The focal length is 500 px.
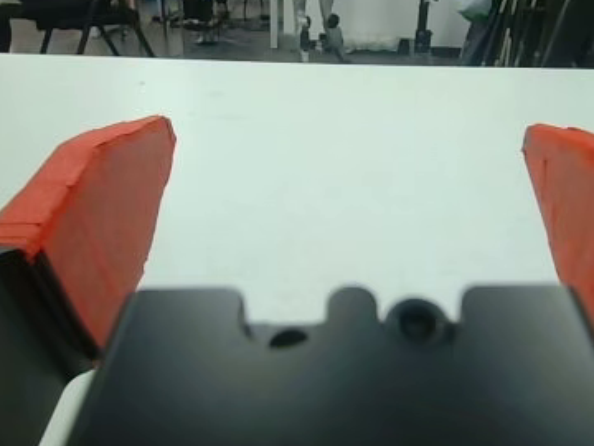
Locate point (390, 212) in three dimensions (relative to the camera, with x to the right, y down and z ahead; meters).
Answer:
(0.066, -0.008, 0.348)

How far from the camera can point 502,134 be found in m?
0.48

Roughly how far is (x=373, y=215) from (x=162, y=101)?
31.7cm

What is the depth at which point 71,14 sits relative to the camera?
258.8 cm

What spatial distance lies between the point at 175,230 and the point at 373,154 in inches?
7.63

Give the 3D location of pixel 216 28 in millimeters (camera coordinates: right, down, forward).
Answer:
(-662, -1605, 4079)

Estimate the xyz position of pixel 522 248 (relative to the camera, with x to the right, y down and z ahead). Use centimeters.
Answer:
(14.4, 1.7, 30.7)

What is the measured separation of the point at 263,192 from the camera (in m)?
0.37

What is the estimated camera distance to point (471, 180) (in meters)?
0.39

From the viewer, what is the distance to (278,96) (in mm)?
577

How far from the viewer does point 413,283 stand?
27.9 centimetres

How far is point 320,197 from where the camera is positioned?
0.37 meters

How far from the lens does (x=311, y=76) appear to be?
2.169ft

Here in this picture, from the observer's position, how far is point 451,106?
564 millimetres
